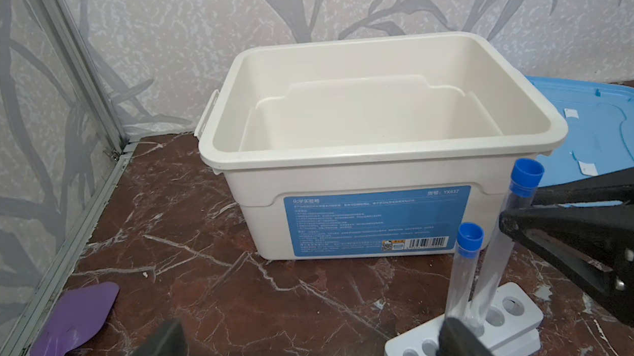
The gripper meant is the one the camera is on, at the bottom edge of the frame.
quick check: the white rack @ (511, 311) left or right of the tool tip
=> right
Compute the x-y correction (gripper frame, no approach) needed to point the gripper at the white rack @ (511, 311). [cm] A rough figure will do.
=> right: 18 centimetres / down: 18 centimetres
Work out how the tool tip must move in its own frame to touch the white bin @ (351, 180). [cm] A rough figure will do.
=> right: 4 centimetres / down: 8 centimetres / forward: 21 centimetres
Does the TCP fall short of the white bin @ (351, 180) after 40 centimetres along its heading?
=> nope
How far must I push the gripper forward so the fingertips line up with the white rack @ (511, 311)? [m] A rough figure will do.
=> 0.15 metres
